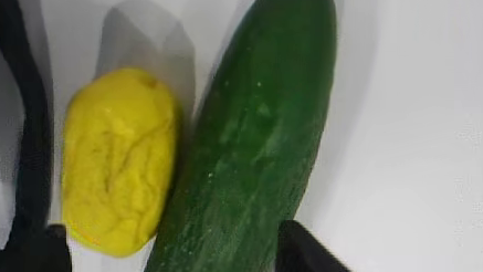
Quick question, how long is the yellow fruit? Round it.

about 3 inches

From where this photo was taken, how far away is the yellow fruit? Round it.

about 8 inches

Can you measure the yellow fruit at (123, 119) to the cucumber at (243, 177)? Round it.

about 2 inches

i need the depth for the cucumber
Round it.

about 7 inches

